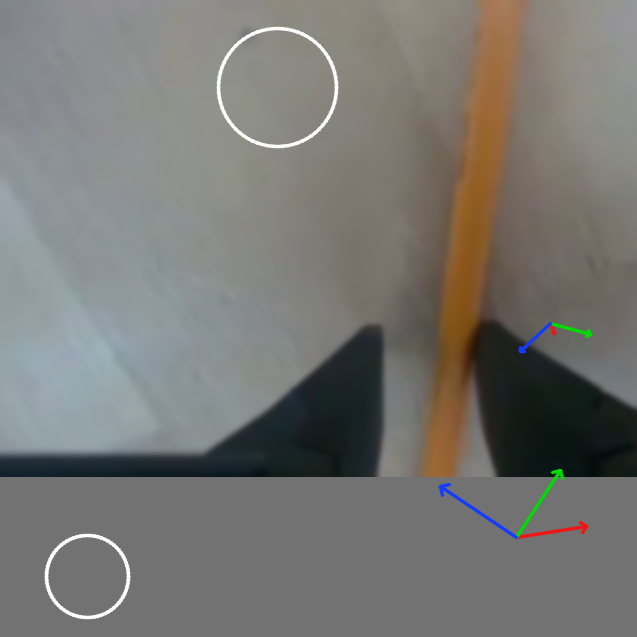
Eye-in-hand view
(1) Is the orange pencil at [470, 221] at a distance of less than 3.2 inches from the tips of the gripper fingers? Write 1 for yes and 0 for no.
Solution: 1
